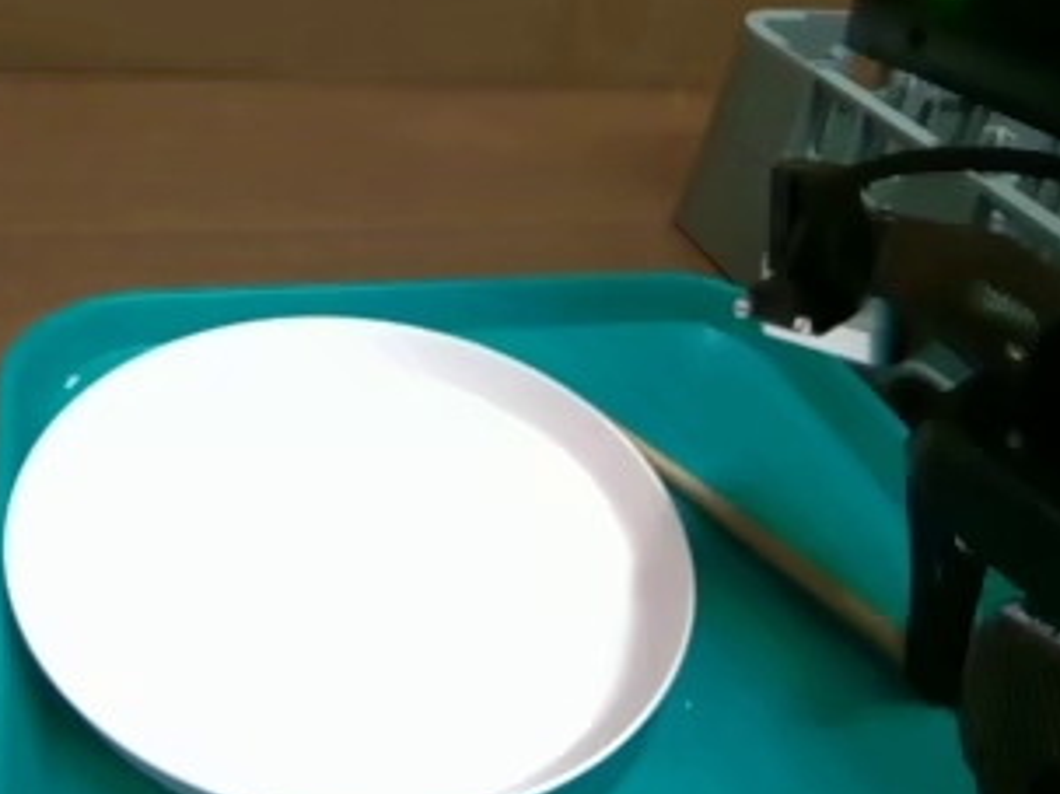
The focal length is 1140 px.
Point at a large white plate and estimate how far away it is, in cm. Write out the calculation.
Pixel: (348, 571)
Endpoints: (5, 577), (690, 577)
Size in the image = 690 - 5 = 685 px
Real size ≈ 18.4 cm
Distance from the camera = focal length × real size / size in the image = 1140 × 18.4 / 685 = 30.6 cm
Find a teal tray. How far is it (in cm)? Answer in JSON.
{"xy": [792, 764], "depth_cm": 29.0}
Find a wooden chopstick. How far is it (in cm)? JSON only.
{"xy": [767, 550], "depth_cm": 35.2}
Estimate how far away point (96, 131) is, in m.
0.546
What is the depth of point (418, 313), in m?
0.433
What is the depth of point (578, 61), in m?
0.675
